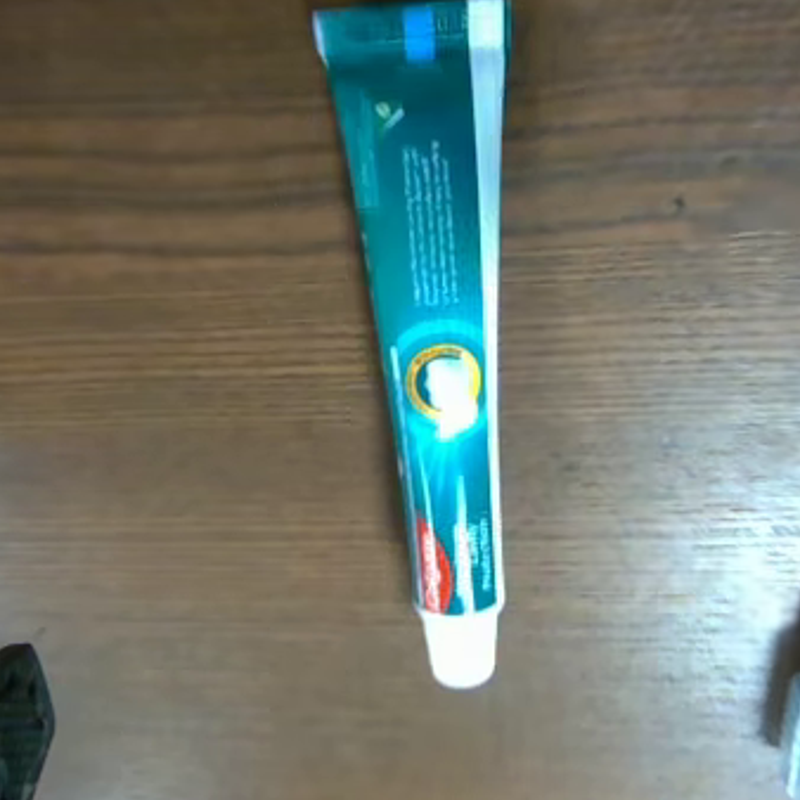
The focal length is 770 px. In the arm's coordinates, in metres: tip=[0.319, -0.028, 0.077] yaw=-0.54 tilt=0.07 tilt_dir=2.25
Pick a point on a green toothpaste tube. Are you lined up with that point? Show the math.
Green toothpaste tube: pixel (413, 55)
Where the gripper would land: (442, 446)
Error right in the picture ≈ -0.006 m
Error up in the picture ≈ 0.073 m
Picture right, in the arm's axes = (cos(yaw), sin(yaw)) = (cos(-0.54), sin(-0.54)) = (0.858, -0.514)
Picture up, in the arm's axes = (-sin(yaw), cos(yaw)) = (0.514, 0.858)
Move = error right × picture right + error up × picture up = -0.006 × (0.858, -0.514) + 0.073 × (0.514, 0.858) = (0.032, 0.066) m
Goal = tip + move = (0.319, -0.028) + (0.032, 0.066) = (0.351, 0.038) m
Distance to move = √(0.032² + 0.066²) = 0.073 m
Lined up (within 0.02 m)? 0.073 ≥ 0.02, so no
